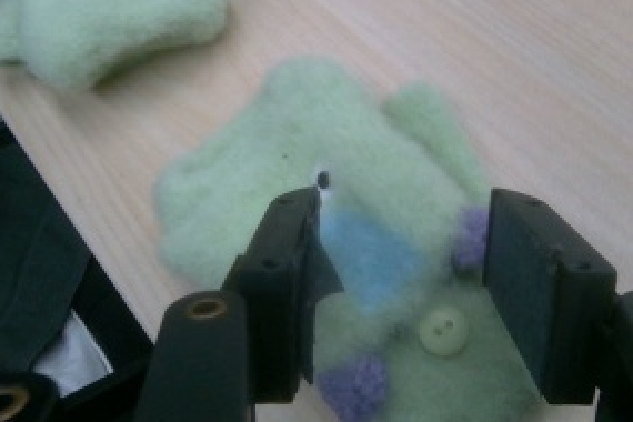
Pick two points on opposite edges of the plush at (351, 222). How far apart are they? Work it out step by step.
True size ≈ 9.5 cm
Edge pixels: (235, 115), (536, 395)
Size in the image = √((536 - 235)² + (395 - 115)²) = 411 px
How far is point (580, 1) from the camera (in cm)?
15.4
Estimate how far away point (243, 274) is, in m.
0.069
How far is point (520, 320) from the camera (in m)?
0.078
